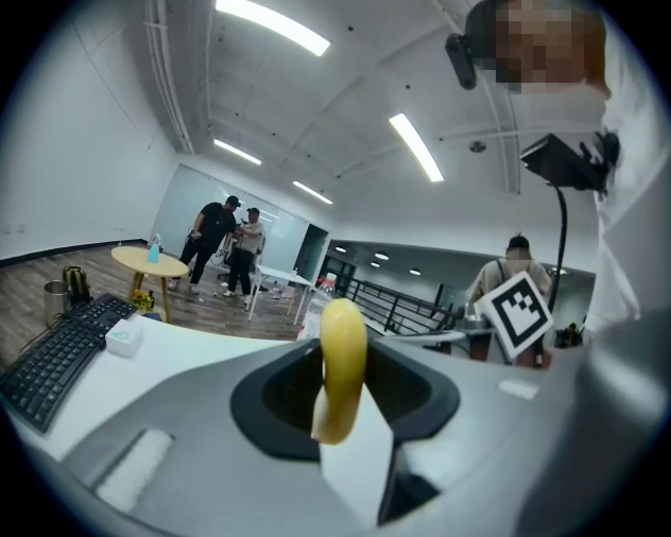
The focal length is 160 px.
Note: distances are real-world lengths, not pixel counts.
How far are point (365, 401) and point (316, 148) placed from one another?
174.66 inches

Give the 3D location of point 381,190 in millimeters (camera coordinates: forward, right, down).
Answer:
(4159, 1318, -2223)

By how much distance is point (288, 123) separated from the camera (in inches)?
103.88

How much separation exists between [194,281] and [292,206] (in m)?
3.73

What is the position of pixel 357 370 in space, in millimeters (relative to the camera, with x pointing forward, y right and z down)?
(90, 13, 64)

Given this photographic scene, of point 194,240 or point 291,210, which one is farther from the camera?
point 291,210

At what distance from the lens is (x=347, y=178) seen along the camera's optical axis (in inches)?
156.48

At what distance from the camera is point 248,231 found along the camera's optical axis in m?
2.41

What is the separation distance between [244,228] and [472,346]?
113.06 inches

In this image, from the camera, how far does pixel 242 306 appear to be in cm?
237.0

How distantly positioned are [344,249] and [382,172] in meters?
2.67

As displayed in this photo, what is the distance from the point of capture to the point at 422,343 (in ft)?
0.50

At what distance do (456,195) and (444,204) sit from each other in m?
0.31

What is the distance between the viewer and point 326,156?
354.6 centimetres

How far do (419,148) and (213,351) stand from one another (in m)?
2.42

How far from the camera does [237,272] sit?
268.7cm

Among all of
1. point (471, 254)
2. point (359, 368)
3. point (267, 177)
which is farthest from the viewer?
point (267, 177)

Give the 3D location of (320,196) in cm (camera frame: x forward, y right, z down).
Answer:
(417.8, -43.0, -199.3)

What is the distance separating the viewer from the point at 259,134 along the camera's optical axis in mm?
2932

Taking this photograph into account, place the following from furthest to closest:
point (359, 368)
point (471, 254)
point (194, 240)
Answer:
point (471, 254) → point (194, 240) → point (359, 368)

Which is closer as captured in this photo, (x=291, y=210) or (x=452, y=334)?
(x=452, y=334)

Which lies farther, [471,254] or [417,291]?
[417,291]

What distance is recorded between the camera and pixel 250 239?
2538mm
